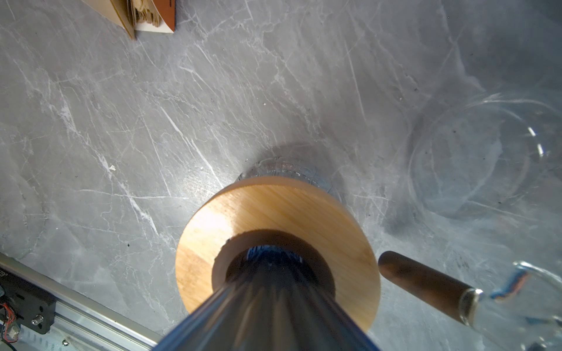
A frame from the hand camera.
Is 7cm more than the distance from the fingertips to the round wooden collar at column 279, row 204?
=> yes
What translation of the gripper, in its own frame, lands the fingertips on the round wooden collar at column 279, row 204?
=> 0.4cm right, 3.7cm up, 0.8cm forward
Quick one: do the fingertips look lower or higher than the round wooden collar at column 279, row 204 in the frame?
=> lower
